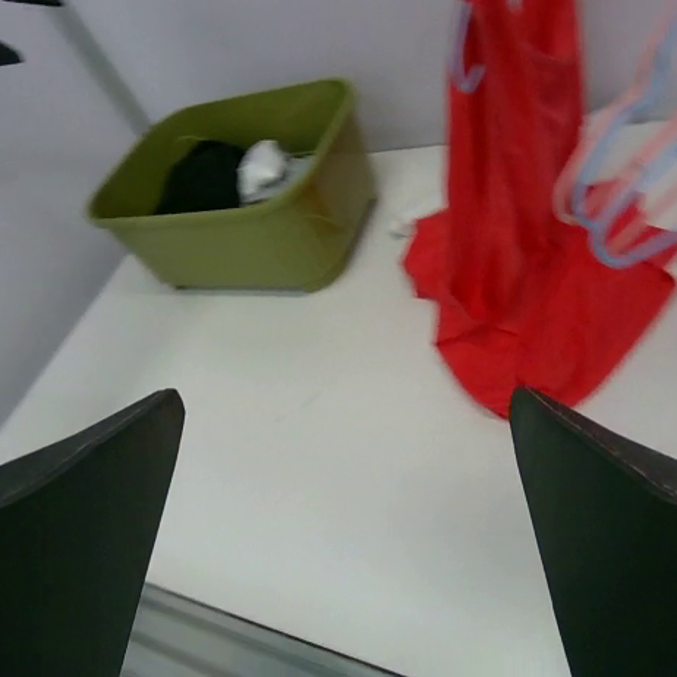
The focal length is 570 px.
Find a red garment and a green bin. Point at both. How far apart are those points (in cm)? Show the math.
Red garment: at (534, 314), depth ~ 59.2 cm
Green bin: at (290, 241), depth ~ 69.3 cm
Gap in the image plane ~ 27.8 cm
Depth gap = 69.3 - 59.2 = 10.1 cm
Straight-line distance = sqrt(gap in the image plane**2 + depth gap**2) = sqrt(27.8**2 + 10.1**2) = 29.6 cm
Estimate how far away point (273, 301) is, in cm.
79.7
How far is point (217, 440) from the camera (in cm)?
67.3
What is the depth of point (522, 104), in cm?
45.9
